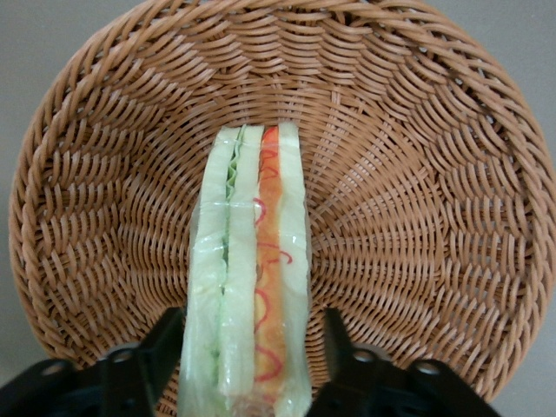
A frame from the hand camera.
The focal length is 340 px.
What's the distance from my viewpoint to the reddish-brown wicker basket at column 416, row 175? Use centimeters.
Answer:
20.5
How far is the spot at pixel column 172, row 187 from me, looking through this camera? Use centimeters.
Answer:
21.6
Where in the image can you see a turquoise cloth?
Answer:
not visible
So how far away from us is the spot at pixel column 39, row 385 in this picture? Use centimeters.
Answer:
9.7
